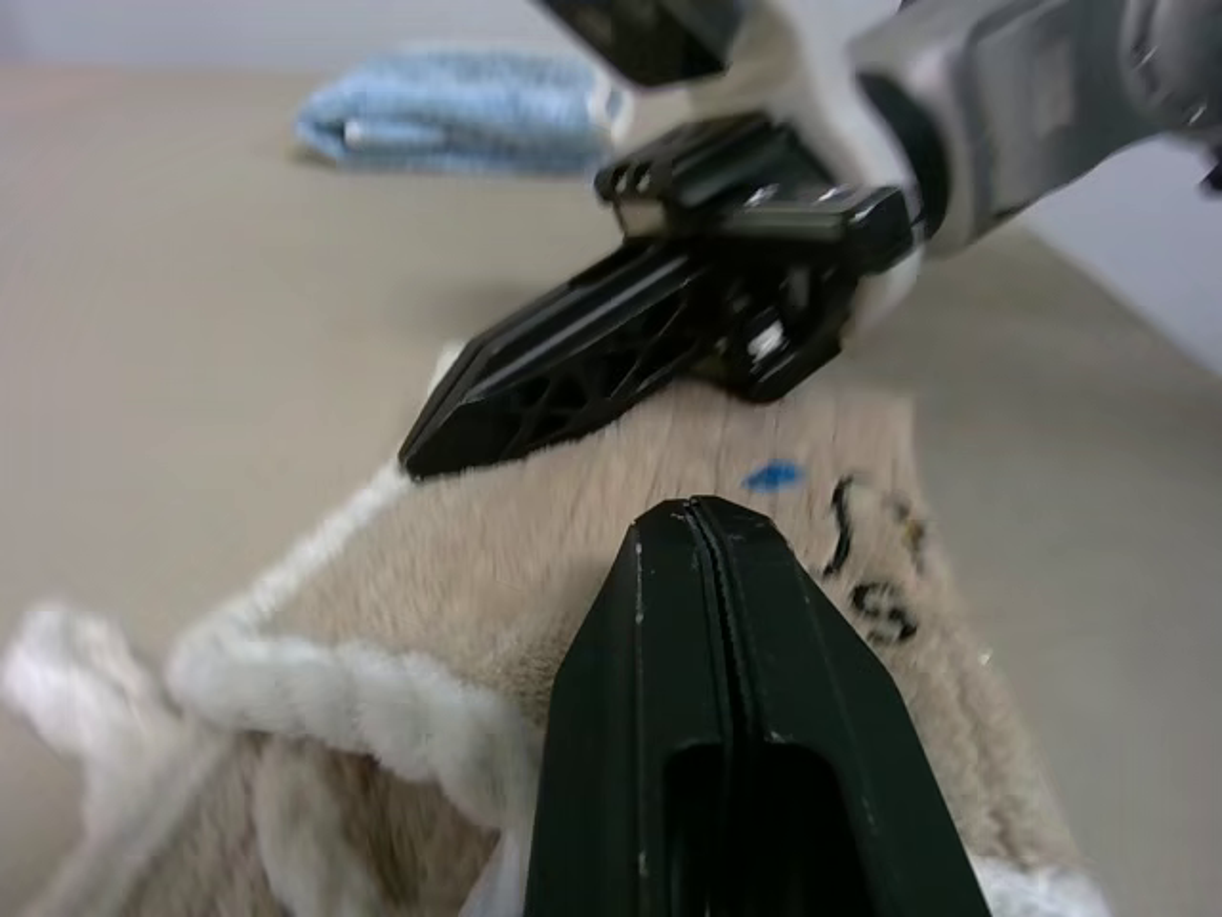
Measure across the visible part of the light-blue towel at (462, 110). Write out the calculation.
Physical size ≈ 17.2 cm
Edges: (300, 110), (627, 110)
Size in the image = 627 − 300 = 327 px
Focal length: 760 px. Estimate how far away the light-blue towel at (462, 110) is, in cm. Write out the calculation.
Depth = focal length × physical size ÷ size in the image = 760 × 17.2 ÷ 327 = 40.0 cm
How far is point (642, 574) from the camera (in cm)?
7.4
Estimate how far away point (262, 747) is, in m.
0.097
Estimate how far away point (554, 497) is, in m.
0.139
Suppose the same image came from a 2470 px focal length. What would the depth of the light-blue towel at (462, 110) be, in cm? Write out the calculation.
Depth = focal length × physical size ÷ size in the image = 2470 × 17.2 ÷ 327 = 129.9 cm
